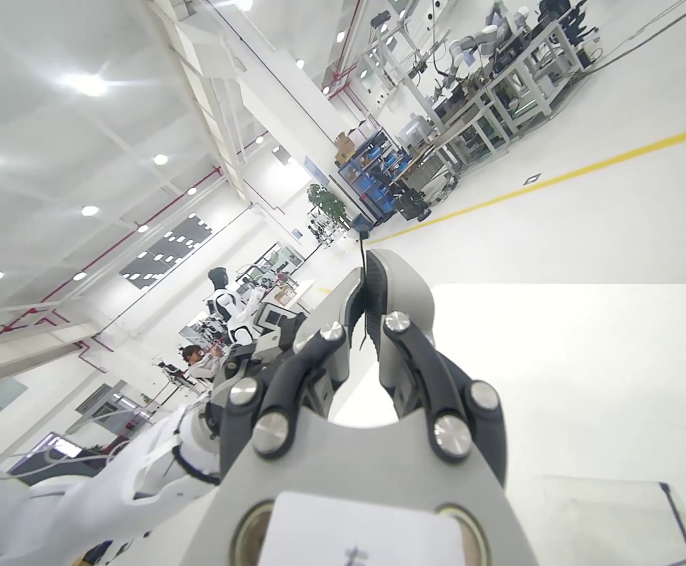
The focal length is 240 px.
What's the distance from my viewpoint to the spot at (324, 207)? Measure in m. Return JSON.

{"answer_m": 6.52}

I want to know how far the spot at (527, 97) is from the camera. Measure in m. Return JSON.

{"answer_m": 3.14}

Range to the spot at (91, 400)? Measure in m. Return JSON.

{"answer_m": 5.61}

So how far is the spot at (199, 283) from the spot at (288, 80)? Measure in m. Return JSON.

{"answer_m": 5.85}

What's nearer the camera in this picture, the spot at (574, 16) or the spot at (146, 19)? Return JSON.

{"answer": "spot at (574, 16)"}

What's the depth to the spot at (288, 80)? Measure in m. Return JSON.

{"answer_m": 5.51}

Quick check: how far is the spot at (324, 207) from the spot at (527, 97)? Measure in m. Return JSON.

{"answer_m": 4.71}

